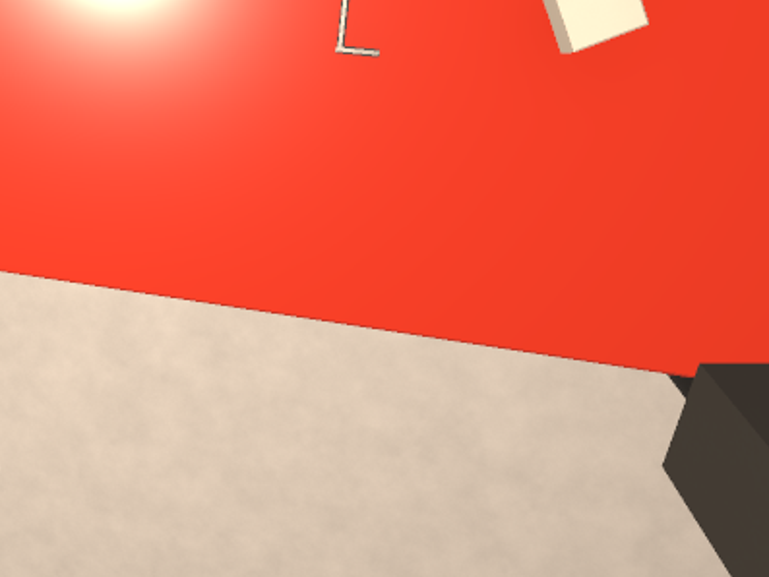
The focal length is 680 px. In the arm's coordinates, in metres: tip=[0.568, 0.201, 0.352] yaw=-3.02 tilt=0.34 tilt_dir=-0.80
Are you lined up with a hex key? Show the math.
Hex key: pixel (345, 4)
Going straight down, the gripper lands at: (396, 166)
Gap right in the image ≈ -0.029 m
Gap up in the image ≈ 0.080 m
Image right, in the arm's axes = (cos(yaw), sin(yaw)) = (cos(-3.02), sin(-3.02)) = (-0.993, -0.121)
Image up, in the arm's axes = (-sin(yaw), cos(yaw)) = (0.121, -0.993)
Move = gap right × image right + gap up × image up = -0.029 × (-0.993, -0.121) + 0.080 × (0.121, -0.993) = (0.038, -0.076) m
New position = tip + move = (0.568, 0.201) + (0.038, -0.076) = (0.606, 0.125) m
Distance to move = √(0.038² + (-0.076)²) = 0.085 m
Lined up (within 0.02 m)? 0.085 ≥ 0.02, so no
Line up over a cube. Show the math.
Cube: pixel (595, 4)
Going straight down, the gripper lands at: (396, 166)
Gap right in the image ≈ 0.081 m
Gap up in the image ≈ 0.078 m
Image right, in the arm's axes = (cos(yaw), sin(yaw)) = (cos(-3.02), sin(-3.02)) = (-0.993, -0.121)
Image up, in the arm's axes = (-sin(yaw), cos(yaw)) = (0.121, -0.993)
Move = gap right × image right + gap up × image up = 0.081 × (-0.993, -0.121) + 0.078 × (0.121, -0.993) = (-0.071, -0.087) m
New position = tip + move = (0.568, 0.201) + (-0.071, -0.087) = (0.497, 0.114) m
Distance to move = √((-0.071)² + (-0.087)²) = 0.112 m
Lined up already (within 0.02 m)? 0.112 ≥ 0.02, so no
